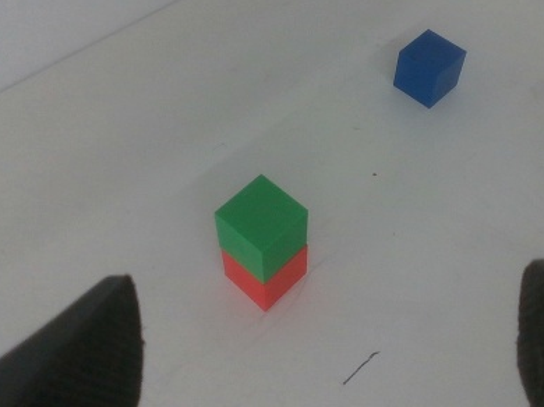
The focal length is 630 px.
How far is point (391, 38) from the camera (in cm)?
75.0
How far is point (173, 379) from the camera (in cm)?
50.4
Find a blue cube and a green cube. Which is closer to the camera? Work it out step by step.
Blue cube: at (431, 57), depth ≈ 64.9 cm
Green cube: at (261, 219), depth ≈ 46.2 cm
Comparison: 46.2 < 64.9
Closer to the camera: green cube
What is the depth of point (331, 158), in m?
0.641
